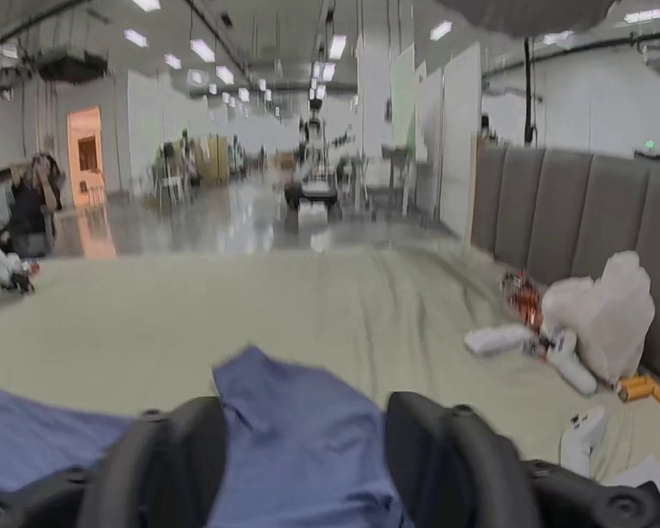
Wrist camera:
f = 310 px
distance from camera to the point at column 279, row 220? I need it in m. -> approximately 3.633 m
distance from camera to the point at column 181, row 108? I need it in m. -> approximately 5.780 m
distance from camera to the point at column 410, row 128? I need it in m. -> approximately 3.466 m
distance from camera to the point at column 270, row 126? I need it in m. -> approximately 6.401 m
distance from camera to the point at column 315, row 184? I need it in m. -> approximately 4.033 m
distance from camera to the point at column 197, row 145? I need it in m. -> approximately 6.089 m
